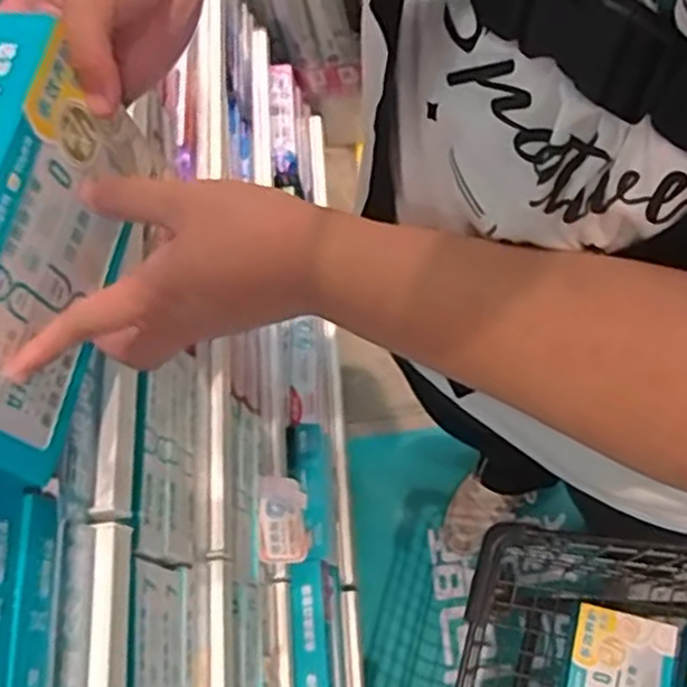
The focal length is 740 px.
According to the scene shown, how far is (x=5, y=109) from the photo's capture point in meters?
0.400

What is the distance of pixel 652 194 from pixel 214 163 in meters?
0.715

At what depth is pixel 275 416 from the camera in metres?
1.042

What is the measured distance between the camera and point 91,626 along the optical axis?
0.492 metres

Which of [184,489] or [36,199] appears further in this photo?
[184,489]

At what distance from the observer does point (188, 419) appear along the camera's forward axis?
732mm

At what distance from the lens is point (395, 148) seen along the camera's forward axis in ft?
1.170

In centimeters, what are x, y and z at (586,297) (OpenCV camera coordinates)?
(9.2, -1.7, 26.9)

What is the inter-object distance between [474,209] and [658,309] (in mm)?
100

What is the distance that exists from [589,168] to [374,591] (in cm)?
114.8

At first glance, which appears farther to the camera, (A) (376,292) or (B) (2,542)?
(B) (2,542)

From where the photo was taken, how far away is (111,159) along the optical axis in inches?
18.41

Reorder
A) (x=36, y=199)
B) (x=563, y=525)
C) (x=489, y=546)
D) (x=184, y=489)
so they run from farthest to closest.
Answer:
(x=563, y=525), (x=184, y=489), (x=489, y=546), (x=36, y=199)

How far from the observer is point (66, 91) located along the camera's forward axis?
0.431m

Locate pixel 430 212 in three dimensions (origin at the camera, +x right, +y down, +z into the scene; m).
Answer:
(0.043, -0.063, 0.357)

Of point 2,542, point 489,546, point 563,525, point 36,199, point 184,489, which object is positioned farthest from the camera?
point 563,525

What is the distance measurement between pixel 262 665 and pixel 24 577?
1.512 feet

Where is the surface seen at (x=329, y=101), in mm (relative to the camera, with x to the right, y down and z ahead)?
(-18, -494, 1557)

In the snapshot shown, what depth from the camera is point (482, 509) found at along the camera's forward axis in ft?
4.091

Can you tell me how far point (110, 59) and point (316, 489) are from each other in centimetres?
74.9

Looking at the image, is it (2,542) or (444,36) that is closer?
(444,36)

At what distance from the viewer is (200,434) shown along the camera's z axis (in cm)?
75.2

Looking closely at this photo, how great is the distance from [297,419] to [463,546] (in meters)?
0.386
